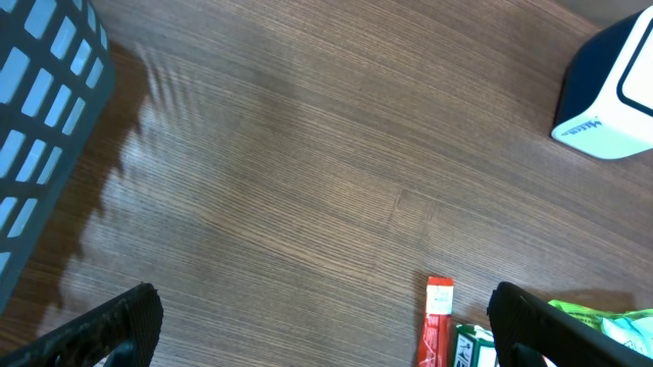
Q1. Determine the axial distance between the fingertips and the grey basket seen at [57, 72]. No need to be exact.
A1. 131 mm in the pointing direction.

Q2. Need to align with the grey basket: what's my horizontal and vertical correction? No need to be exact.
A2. 158 mm left and 46 mm up, then it's aligned.

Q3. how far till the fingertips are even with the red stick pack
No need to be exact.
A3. 140 mm along the approach axis.

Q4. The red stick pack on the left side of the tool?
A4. No.

